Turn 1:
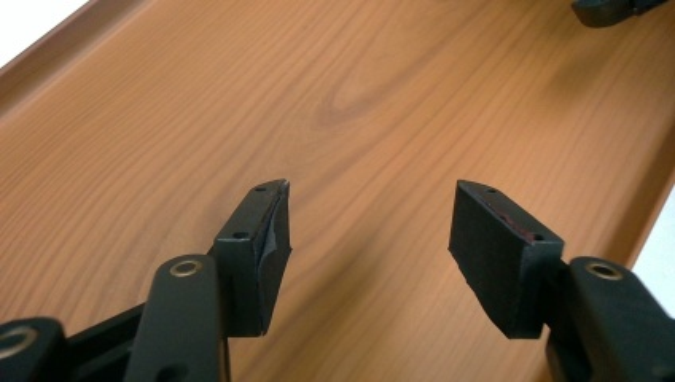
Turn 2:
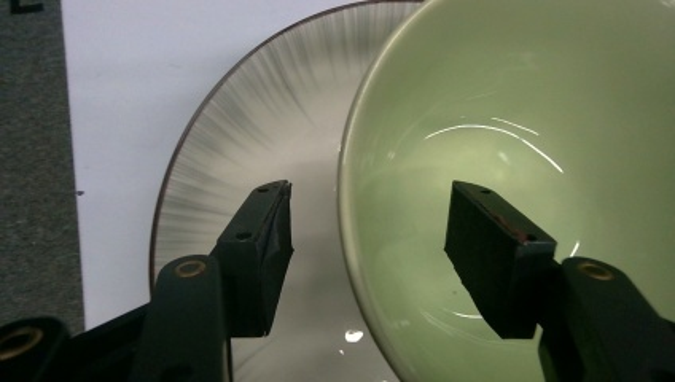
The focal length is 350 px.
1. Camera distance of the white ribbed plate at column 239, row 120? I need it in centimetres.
12.5
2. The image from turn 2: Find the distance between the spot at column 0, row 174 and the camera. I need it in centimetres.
76.9
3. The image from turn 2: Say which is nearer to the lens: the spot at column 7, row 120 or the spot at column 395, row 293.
spot at column 395, row 293
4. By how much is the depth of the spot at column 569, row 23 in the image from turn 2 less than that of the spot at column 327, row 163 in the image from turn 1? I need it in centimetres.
5.7
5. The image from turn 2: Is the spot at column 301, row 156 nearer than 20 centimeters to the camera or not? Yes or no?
Yes
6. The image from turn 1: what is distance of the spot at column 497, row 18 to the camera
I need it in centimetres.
19.0
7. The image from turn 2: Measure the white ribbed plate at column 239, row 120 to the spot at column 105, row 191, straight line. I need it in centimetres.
6.4
